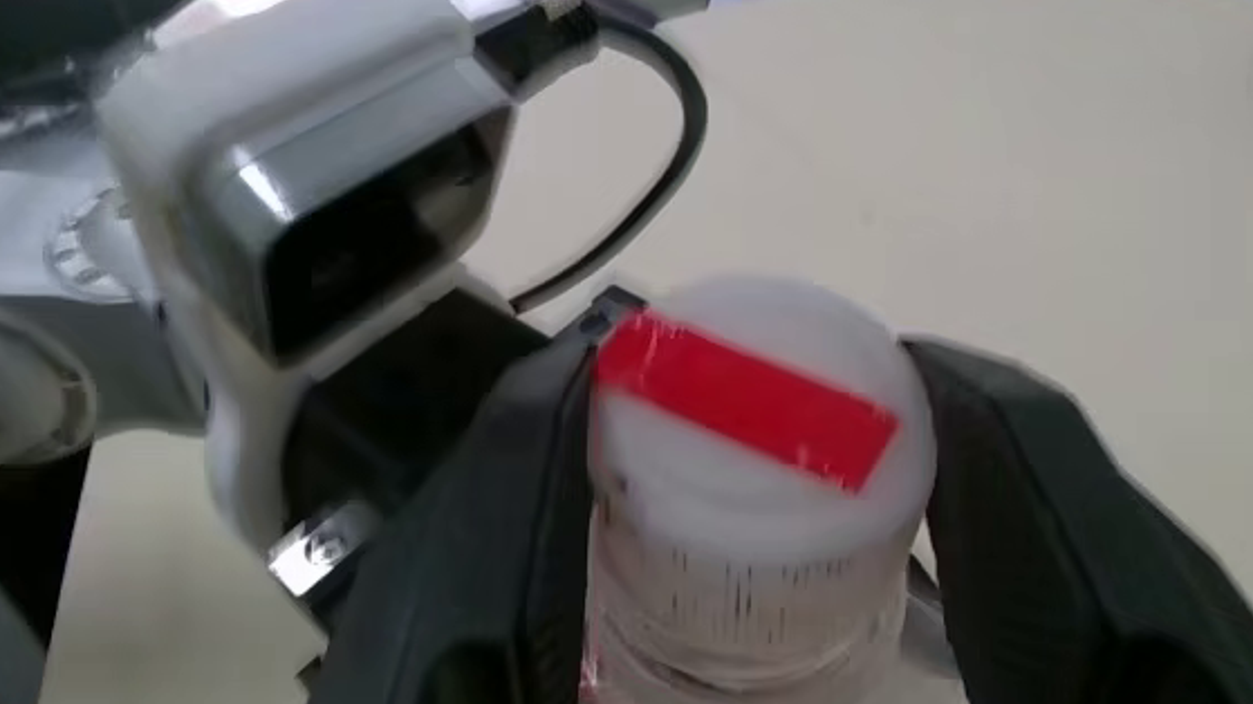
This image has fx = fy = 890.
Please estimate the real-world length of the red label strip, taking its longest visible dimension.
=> 2.9 cm
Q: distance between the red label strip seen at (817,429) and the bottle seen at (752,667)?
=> 2.8 cm
